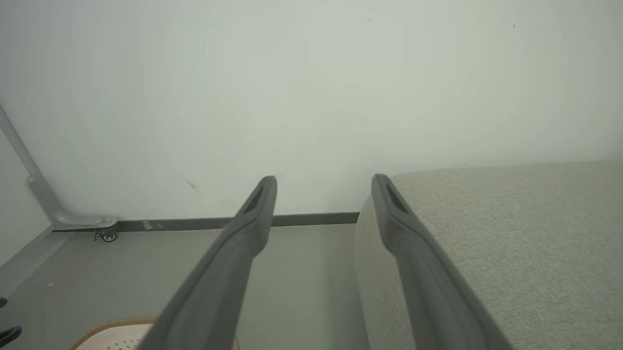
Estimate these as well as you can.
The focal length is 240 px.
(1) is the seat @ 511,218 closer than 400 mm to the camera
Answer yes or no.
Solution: yes
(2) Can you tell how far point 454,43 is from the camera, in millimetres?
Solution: Looks like 552 mm.
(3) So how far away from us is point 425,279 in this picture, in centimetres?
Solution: Looks like 6.6 cm.
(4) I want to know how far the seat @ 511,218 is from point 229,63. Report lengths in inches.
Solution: Best guess: 25.1 in.
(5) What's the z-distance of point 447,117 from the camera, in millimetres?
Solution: Its depth is about 650 mm.
